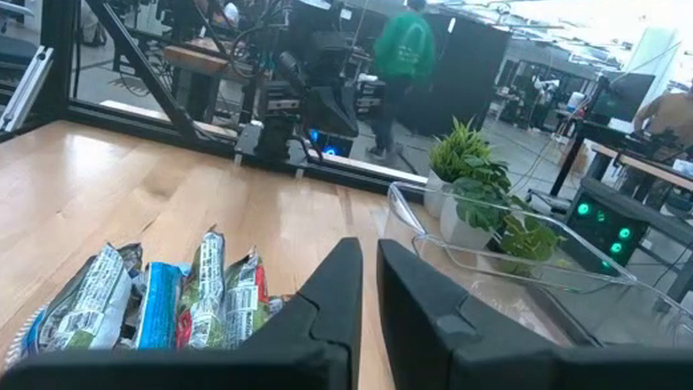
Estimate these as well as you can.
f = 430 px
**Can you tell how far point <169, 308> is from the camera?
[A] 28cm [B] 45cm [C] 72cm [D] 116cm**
A

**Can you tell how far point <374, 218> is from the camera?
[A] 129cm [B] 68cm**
B

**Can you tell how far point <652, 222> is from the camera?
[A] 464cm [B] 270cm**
B

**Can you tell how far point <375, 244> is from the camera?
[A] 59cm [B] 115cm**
A

